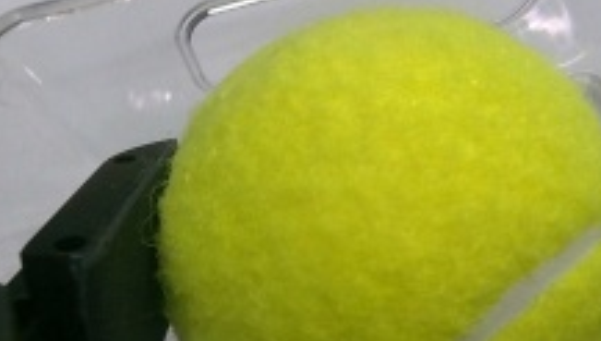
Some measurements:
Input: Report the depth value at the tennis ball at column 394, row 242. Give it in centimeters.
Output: Approximately 6.9 centimeters.
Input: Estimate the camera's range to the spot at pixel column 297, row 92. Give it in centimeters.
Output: Approximately 7.9 centimeters.
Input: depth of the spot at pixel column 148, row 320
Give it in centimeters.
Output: Approximately 9.1 centimeters.
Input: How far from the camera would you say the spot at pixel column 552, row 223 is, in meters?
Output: Approximately 0.071 meters.
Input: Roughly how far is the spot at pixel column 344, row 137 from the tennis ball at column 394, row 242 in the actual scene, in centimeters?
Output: Approximately 1.4 centimeters.
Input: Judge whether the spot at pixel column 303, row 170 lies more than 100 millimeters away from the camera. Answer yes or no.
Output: No.
